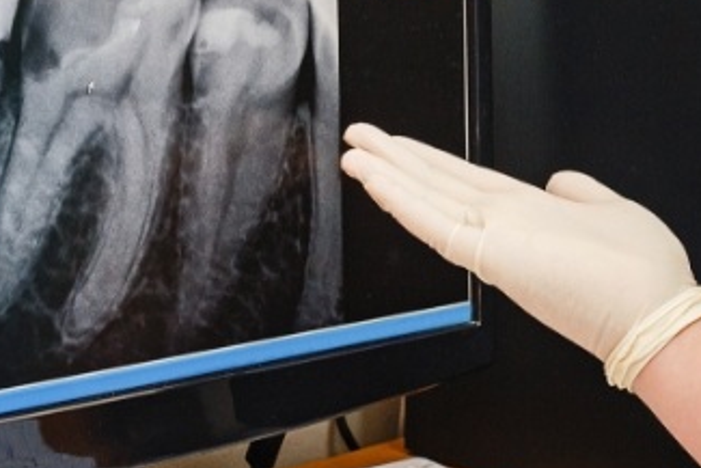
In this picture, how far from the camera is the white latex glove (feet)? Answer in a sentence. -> The white latex glove sits about 4.3 feet away.
